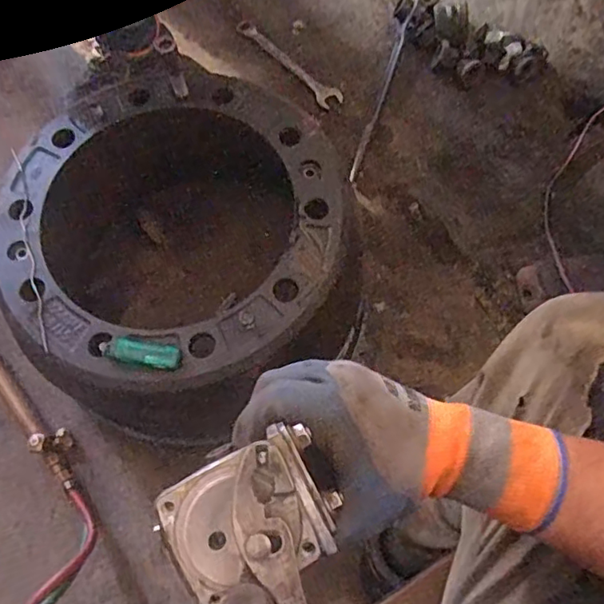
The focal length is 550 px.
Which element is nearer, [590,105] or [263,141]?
[263,141]

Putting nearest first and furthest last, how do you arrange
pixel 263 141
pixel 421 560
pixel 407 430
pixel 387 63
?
pixel 407 430
pixel 421 560
pixel 263 141
pixel 387 63

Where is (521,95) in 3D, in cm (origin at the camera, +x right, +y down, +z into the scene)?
(38.5, -36.2, 97.3)

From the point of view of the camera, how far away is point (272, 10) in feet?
3.446

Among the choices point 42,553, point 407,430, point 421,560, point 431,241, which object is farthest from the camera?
point 431,241

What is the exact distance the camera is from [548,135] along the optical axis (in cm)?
95.2

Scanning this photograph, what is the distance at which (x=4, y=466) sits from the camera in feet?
2.519

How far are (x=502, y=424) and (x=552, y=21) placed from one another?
1.008 m

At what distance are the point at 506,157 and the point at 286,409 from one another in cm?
79.7

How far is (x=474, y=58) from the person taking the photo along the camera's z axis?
3.190 ft

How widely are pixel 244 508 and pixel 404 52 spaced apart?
0.935m

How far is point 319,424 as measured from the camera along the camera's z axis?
290 millimetres

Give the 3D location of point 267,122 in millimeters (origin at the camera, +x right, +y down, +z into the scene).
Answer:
(-41, -209, 647)

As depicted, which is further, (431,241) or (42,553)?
(431,241)

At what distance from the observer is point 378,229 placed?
2.919ft

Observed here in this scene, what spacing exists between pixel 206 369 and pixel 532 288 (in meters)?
0.536

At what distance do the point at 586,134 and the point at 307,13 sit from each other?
21.63 inches

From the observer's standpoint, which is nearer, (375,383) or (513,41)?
(375,383)

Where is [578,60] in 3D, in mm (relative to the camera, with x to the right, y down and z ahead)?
(507, -443, 1016)

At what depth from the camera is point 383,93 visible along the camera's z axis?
38.13 inches

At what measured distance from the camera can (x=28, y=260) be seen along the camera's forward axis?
23.83 inches

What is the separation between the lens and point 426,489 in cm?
30.8

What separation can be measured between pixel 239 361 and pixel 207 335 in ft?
0.136
